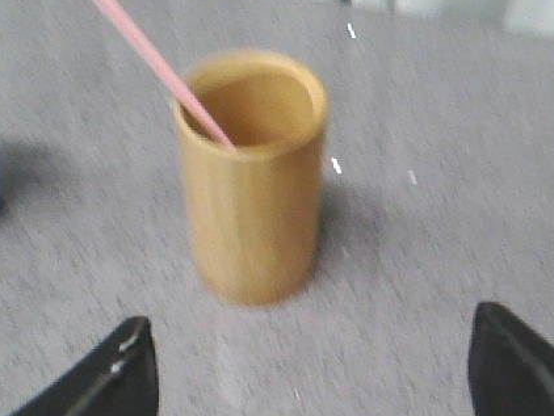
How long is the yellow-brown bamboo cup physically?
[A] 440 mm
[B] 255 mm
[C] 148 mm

[C] 148 mm

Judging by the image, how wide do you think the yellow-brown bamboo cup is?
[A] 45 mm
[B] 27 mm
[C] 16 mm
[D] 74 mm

[D] 74 mm

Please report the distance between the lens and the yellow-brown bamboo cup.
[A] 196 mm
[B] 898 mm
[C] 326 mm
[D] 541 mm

[C] 326 mm

